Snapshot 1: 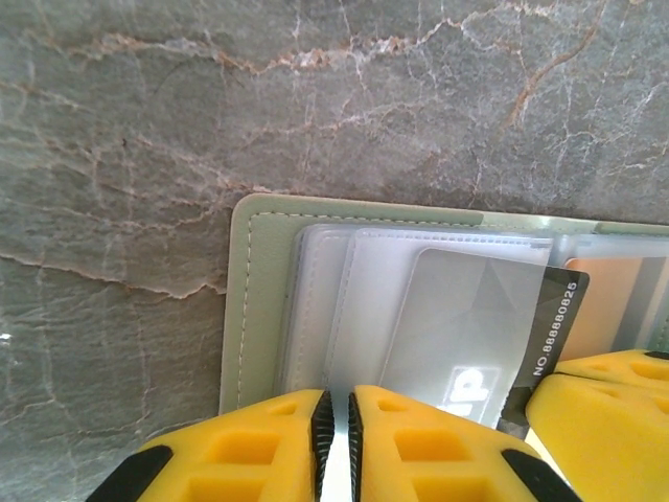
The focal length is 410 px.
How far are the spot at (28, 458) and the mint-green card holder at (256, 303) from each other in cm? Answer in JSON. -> {"answer_cm": 5.2}
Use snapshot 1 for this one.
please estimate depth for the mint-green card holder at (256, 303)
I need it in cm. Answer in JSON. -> {"answer_cm": 8.6}
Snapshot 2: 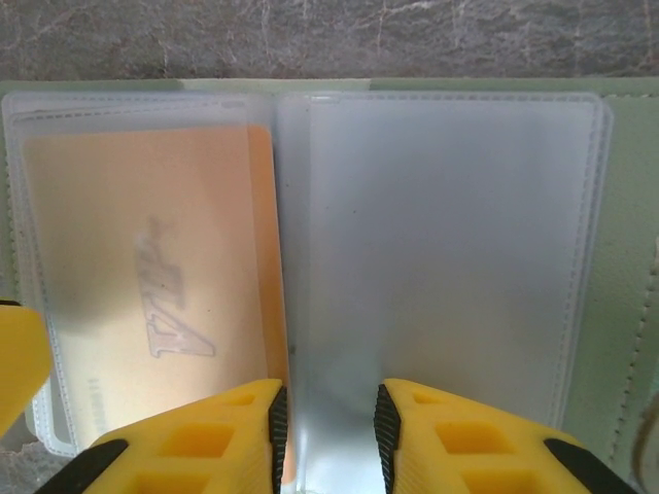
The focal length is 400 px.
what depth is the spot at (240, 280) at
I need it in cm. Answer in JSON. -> {"answer_cm": 8.8}
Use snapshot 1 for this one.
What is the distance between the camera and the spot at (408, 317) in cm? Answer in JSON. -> {"answer_cm": 9.2}
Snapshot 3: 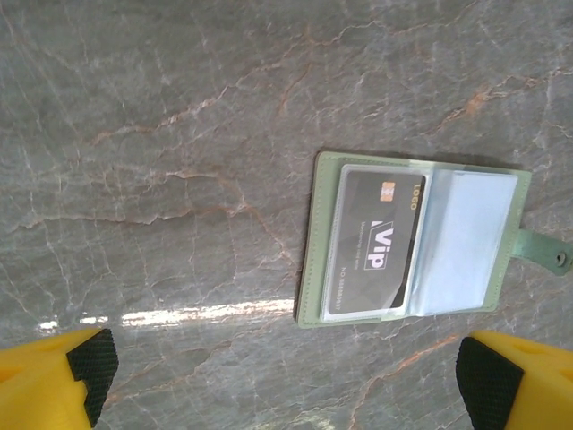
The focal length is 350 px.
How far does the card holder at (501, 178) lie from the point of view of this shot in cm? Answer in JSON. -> {"answer_cm": 22.0}
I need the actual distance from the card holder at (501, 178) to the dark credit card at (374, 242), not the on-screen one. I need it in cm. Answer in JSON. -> {"answer_cm": 9.3}
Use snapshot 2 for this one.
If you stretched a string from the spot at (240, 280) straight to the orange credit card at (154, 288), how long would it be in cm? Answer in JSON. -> {"answer_cm": 2.1}
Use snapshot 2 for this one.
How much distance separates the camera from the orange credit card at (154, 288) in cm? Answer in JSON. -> {"answer_cm": 9.2}
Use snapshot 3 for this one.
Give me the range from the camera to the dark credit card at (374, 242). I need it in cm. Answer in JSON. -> {"answer_cm": 20.6}
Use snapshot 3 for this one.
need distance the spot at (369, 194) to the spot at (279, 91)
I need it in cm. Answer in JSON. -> {"answer_cm": 7.4}
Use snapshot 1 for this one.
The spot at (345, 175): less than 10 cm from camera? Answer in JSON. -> {"answer": true}
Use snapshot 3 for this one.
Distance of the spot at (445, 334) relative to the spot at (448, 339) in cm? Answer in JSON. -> {"answer_cm": 0.7}
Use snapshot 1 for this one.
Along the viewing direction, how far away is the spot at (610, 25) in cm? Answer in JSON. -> {"answer_cm": 9.8}
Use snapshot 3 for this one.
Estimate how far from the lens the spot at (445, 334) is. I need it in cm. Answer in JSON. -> {"answer_cm": 25.8}
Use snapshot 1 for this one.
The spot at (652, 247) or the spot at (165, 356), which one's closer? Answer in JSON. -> {"answer": "spot at (165, 356)"}
